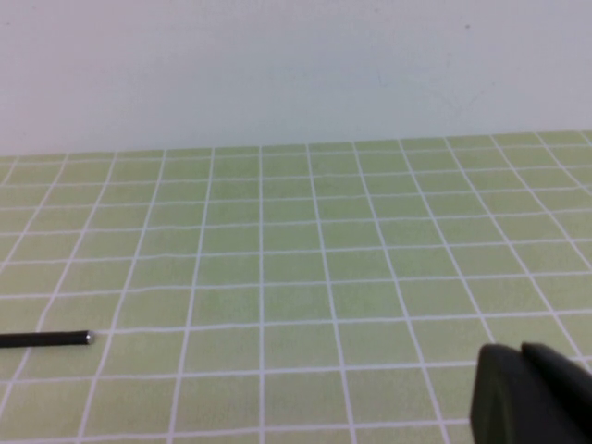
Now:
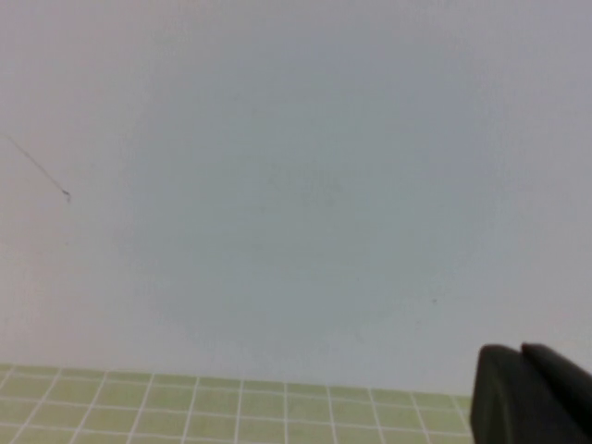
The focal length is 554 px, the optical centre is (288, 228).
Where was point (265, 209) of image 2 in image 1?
out of view
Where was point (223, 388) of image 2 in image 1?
[242, 156]
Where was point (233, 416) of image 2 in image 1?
[256, 179]
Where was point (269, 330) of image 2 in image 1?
[283, 86]
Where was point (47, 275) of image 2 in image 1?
[23, 49]
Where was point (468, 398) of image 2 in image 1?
[508, 135]
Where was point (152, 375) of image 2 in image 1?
[165, 151]
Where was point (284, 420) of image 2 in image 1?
[310, 177]
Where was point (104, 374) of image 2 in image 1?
[115, 155]
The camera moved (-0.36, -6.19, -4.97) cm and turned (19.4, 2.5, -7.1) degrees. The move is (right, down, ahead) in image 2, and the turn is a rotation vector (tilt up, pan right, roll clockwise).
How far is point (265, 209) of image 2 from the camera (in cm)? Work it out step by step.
Match in image 1: out of view, so can't triangulate
Depth by eye ≈ 54.9 cm
